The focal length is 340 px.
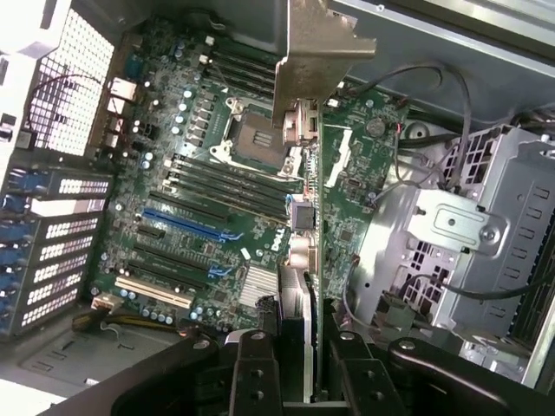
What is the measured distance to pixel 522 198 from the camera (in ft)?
1.001

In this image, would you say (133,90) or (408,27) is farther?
(133,90)

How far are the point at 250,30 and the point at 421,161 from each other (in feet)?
0.778

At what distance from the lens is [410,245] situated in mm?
401

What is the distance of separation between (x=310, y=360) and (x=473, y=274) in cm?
25.5

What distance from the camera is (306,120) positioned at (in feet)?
0.417

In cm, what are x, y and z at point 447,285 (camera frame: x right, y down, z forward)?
(15.5, 6.7, 30.9)

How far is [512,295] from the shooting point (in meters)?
0.304

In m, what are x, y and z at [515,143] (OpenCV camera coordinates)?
(0.214, -0.062, 0.303)

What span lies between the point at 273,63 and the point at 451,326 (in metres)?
0.317

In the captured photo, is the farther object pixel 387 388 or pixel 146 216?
pixel 146 216

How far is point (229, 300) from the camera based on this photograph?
386 millimetres

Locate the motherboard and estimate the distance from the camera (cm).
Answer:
[199, 199], 37.8 cm

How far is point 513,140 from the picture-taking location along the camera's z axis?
303mm

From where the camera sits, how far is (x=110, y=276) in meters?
0.384

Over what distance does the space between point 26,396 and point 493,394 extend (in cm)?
29.8

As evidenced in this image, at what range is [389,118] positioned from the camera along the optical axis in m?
0.376

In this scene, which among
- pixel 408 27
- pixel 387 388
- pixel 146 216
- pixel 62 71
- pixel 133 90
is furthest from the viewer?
pixel 146 216
